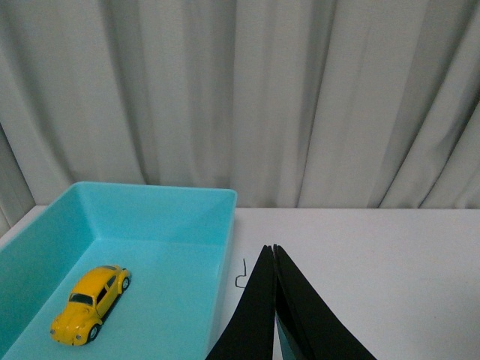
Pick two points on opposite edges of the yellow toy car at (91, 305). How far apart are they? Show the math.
Actual span: about 4.5 cm
Opposite edges: (71, 292), (104, 314)
Span in the image = sqrt((104 - 71)^2 + (314 - 292)^2) = 40 px
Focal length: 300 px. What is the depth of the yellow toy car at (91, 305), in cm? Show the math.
Distance from the camera = focal length * actual span / span in the image = 300 * 4.5 / 40 = 33.8 cm
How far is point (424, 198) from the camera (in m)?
0.56
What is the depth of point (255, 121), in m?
0.45
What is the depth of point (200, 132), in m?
0.47
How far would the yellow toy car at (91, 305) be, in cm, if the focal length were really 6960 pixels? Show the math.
Distance from the camera = focal length * actual span / span in the image = 6960 * 4.5 / 40 = 783.0 cm
